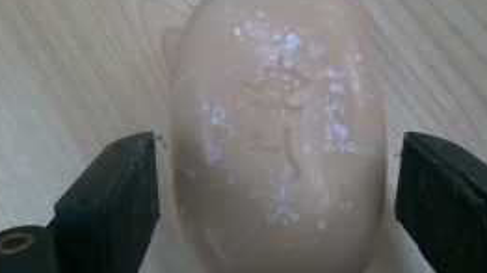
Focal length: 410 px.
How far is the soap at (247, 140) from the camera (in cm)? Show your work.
True size ≈ 4.6 cm
Opposite edges: (171, 140), (383, 140)
Size in the image = 383 - 171 = 212 px
Distance from the camera = focal length * true size / size in the image = 410 * 4.6 / 212 = 8.9 cm
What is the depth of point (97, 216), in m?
0.065
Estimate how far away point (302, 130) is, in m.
0.082
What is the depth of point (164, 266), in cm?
12.4
